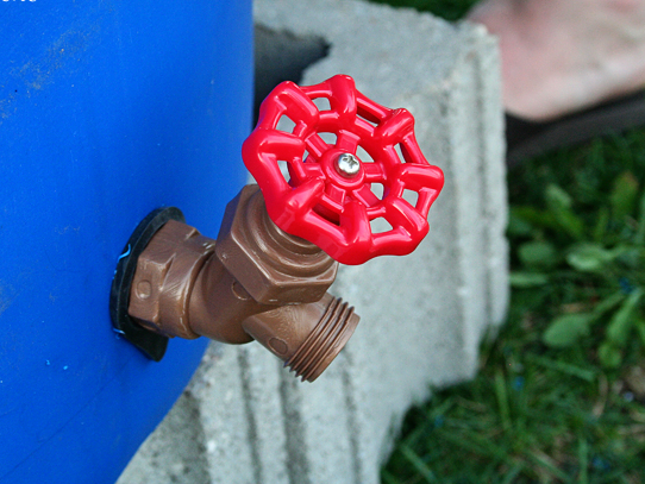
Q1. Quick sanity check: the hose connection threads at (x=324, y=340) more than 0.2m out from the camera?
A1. yes

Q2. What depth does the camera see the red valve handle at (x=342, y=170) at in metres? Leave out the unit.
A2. 0.315

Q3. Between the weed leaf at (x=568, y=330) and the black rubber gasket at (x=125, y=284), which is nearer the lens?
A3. black rubber gasket

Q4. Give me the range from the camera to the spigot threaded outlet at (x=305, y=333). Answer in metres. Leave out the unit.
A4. 0.362

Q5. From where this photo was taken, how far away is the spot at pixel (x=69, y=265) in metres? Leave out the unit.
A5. 0.335

